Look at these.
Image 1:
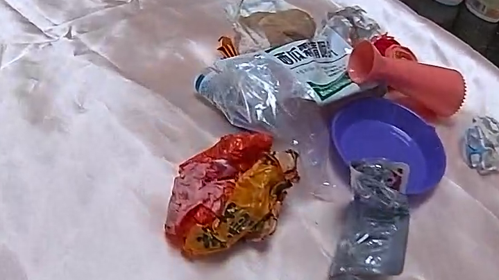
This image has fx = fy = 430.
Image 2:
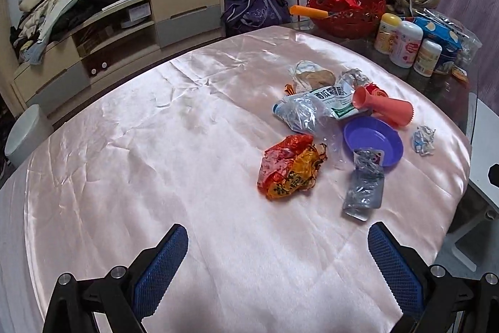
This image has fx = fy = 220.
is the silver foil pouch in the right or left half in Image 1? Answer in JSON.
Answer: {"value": "right"}
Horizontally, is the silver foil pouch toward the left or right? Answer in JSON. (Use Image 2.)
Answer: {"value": "right"}
